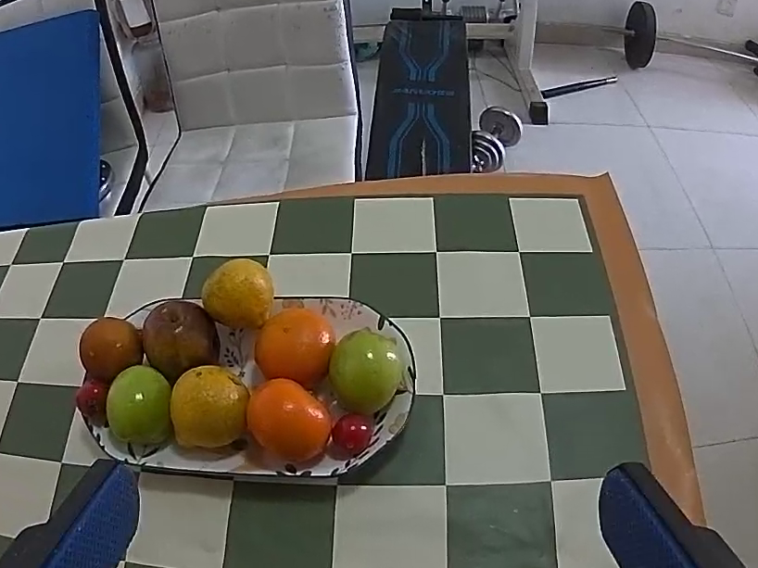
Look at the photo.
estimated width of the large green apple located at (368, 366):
5.3 centimetres
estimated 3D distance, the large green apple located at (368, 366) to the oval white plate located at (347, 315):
8.0 centimetres
